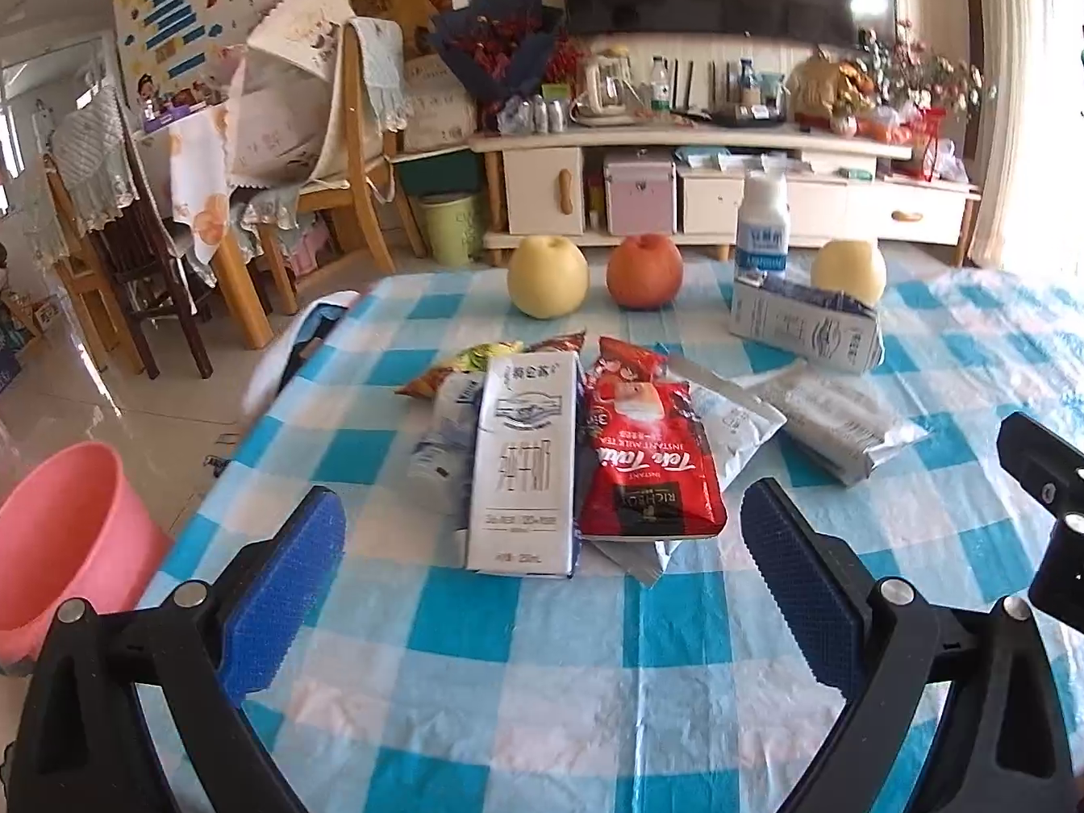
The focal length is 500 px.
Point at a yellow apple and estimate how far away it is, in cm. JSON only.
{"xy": [547, 268], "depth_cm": 45.1}
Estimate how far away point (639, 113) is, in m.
1.424
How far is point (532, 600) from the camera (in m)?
0.241
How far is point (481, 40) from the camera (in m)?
1.343
